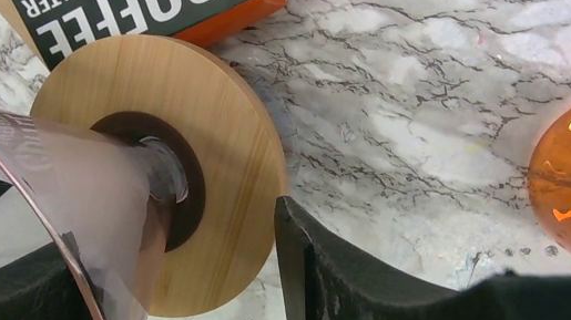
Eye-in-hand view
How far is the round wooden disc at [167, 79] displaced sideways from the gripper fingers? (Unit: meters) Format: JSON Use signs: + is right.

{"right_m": -0.015}

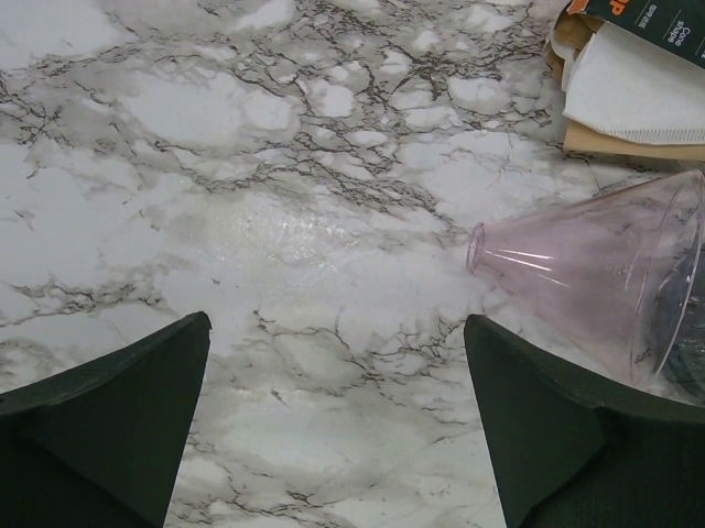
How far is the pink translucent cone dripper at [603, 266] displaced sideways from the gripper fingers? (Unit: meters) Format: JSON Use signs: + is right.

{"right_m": 0.163}

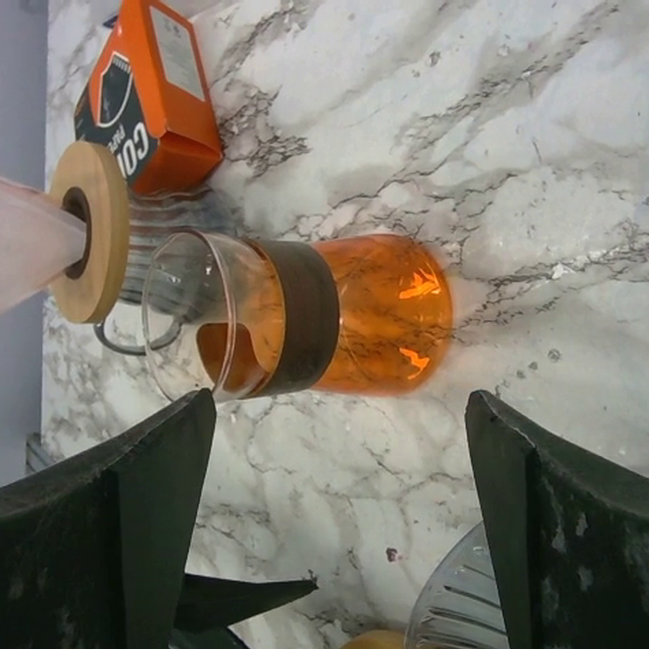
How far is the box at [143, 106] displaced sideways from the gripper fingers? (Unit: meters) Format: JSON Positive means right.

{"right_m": -0.151}

